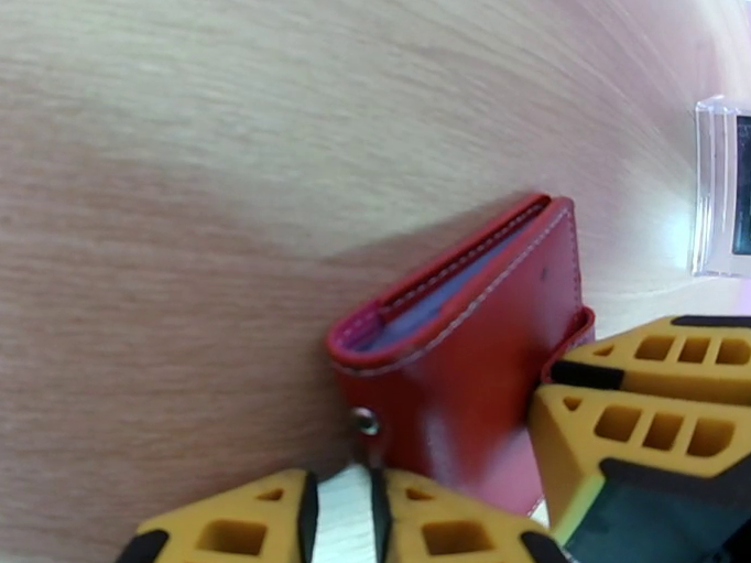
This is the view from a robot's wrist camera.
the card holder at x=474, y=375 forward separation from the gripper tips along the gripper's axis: 0.8 cm
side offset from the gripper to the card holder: 2.5 cm right
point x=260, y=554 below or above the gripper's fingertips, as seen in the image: below
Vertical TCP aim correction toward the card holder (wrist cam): up
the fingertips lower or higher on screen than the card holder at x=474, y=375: lower
